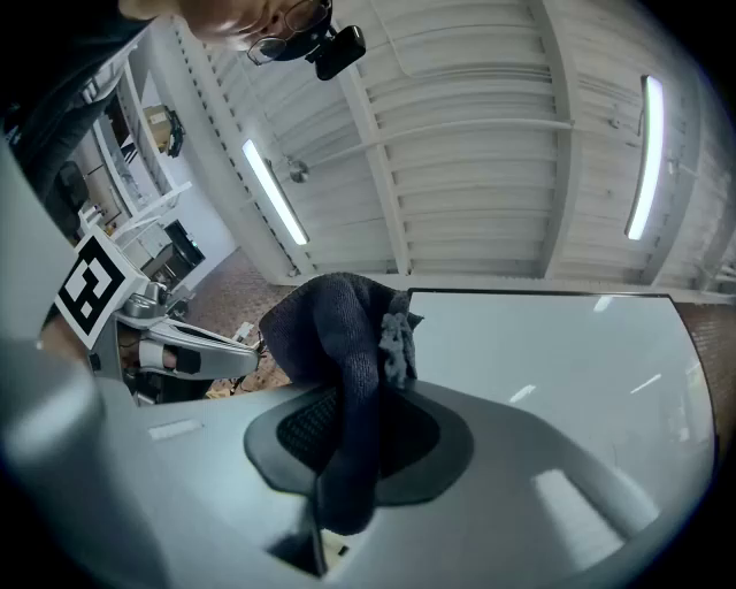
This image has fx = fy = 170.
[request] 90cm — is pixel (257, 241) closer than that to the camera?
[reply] No
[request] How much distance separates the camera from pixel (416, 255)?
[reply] Approx. 168.1cm
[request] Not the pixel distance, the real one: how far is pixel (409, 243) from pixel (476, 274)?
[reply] Approx. 73.5cm
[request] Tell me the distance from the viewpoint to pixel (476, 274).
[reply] Approx. 154.5cm
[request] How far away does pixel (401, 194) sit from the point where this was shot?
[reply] Approx. 133.2cm
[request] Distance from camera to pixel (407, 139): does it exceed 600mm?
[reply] Yes
